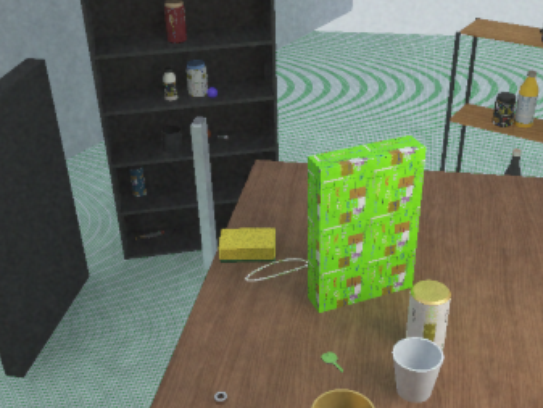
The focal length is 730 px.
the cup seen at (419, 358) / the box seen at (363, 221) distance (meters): 0.26
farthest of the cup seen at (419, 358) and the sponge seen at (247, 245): sponge
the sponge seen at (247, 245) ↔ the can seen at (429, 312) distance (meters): 0.44
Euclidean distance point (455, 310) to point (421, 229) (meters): 0.28
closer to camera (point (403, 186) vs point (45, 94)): point (403, 186)
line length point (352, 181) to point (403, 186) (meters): 0.11
